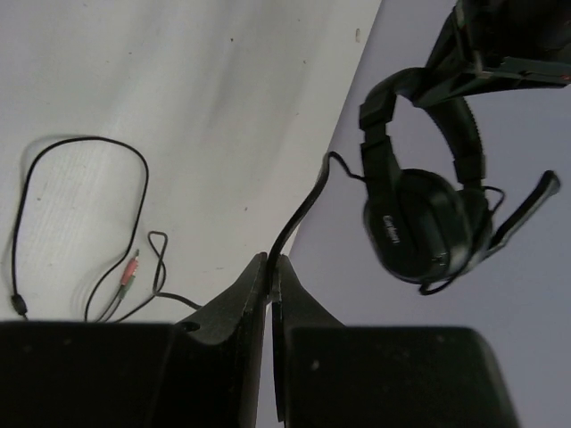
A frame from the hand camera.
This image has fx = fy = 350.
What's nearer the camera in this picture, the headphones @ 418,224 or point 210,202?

headphones @ 418,224

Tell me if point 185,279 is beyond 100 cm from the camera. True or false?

false

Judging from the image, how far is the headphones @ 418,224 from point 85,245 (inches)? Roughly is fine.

14

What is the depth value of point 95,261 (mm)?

402

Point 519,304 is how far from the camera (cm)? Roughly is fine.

59

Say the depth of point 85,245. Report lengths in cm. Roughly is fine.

39

